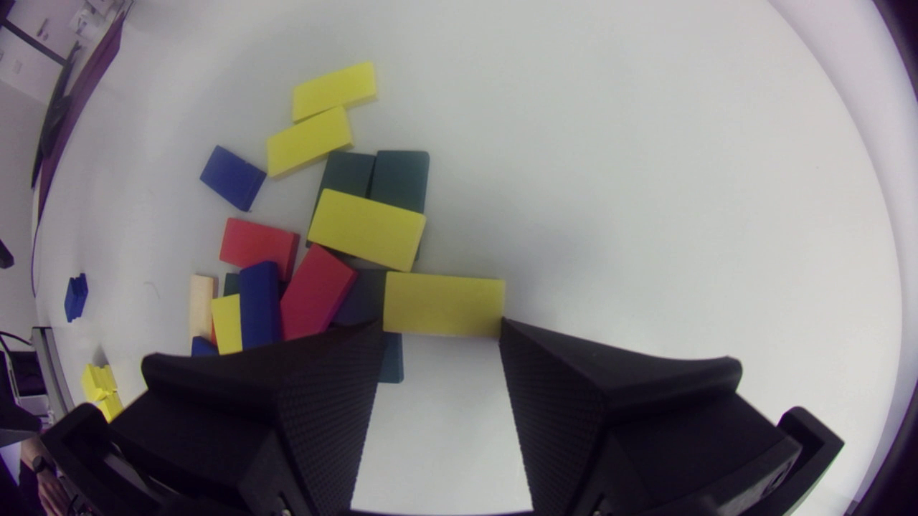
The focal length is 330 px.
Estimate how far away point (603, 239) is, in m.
0.117
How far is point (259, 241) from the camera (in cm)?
12.6
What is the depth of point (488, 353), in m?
0.116
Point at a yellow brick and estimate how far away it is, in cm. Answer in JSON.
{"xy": [361, 226], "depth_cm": 11.6}
